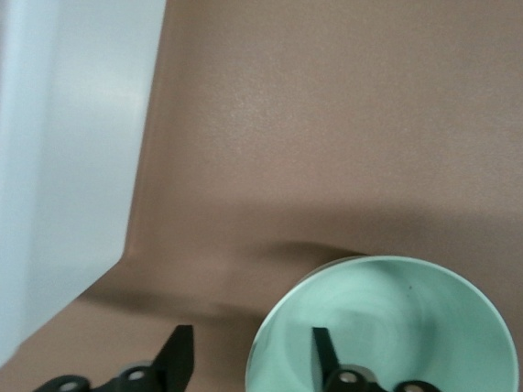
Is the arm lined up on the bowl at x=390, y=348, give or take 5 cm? no
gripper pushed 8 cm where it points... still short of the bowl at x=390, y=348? no
